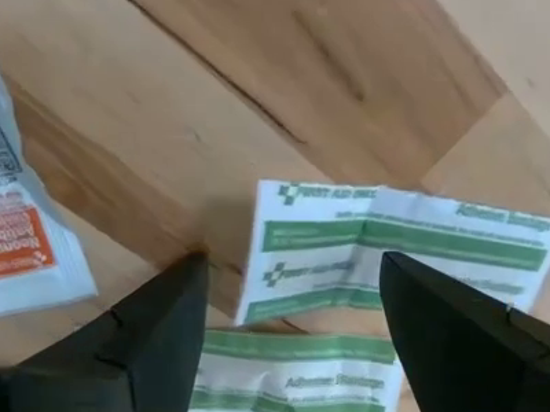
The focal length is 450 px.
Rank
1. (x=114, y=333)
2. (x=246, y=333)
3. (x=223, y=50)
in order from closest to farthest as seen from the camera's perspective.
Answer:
(x=114, y=333) < (x=223, y=50) < (x=246, y=333)

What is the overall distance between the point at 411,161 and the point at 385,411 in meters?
0.079

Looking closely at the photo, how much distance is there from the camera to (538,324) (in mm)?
70

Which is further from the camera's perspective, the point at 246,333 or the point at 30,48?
the point at 246,333

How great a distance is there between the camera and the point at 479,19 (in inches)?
3.86

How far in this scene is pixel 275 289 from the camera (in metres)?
0.114

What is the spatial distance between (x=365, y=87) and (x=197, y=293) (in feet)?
0.189

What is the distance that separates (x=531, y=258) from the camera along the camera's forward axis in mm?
127

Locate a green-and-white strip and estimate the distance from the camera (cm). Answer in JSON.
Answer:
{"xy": [443, 242], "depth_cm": 11.9}

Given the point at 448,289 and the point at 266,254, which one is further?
the point at 266,254

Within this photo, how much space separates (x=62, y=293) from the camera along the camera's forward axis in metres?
0.104

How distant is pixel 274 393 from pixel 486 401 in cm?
7.1

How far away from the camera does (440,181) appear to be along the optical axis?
112 millimetres

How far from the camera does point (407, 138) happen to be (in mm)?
106

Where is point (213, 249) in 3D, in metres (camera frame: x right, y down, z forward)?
(-0.015, 0.010, 0.107)

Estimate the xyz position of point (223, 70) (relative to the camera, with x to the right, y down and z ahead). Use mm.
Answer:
(-11, -28, 92)

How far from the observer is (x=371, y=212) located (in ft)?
0.366

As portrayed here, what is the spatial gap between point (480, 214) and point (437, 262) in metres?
0.017
